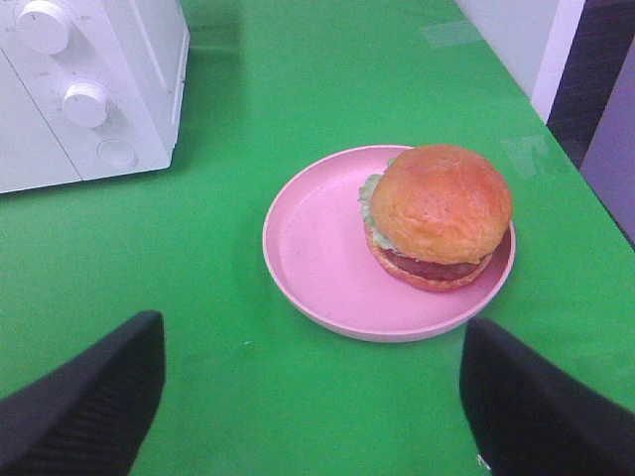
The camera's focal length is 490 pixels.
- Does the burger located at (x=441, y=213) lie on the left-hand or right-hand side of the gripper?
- Right
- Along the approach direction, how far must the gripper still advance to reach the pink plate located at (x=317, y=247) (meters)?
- 0.297 meters
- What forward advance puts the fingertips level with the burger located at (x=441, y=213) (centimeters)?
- 19.9 centimeters
